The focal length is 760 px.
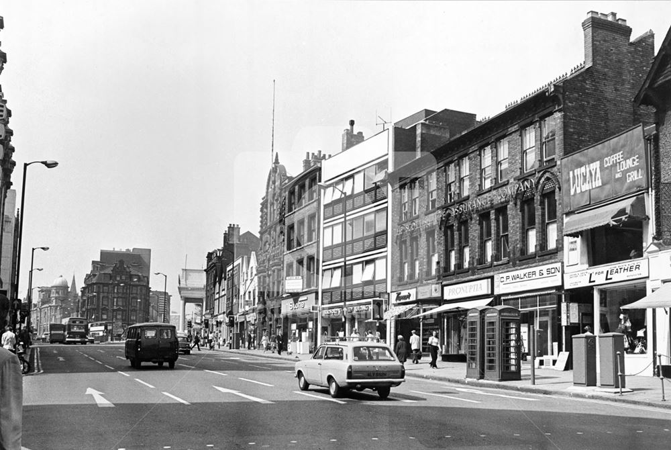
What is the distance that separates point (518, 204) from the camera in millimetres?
34500

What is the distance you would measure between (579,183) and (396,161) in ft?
62.9

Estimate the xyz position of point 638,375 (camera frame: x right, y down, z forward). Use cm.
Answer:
(1094, 542, 2741)

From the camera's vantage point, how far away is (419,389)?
22.6 meters

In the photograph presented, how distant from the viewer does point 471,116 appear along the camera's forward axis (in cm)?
5219

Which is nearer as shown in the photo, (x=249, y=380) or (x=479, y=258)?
(x=249, y=380)

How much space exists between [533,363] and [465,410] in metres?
8.24

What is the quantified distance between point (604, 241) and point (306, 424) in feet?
67.6

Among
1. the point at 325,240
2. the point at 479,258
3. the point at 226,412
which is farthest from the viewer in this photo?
the point at 325,240

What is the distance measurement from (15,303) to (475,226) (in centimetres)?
2386

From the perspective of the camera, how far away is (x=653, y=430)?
1272 centimetres

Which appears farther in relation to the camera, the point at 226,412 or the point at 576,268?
the point at 576,268

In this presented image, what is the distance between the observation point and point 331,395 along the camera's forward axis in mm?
18891

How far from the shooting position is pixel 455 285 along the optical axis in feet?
130

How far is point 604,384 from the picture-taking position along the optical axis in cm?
2091

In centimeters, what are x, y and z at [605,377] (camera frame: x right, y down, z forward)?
(742, 420, 2086)

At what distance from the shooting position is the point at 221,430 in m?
12.4

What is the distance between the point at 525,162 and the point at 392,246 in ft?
49.1

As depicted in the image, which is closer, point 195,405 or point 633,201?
point 195,405

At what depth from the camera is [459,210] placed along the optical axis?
39.5 m

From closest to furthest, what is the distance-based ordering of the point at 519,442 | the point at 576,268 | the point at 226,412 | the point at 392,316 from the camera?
the point at 519,442 < the point at 226,412 < the point at 576,268 < the point at 392,316

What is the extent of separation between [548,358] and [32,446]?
24959mm

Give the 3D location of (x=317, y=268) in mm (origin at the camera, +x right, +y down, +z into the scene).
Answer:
(-1464, 3434, 60219)
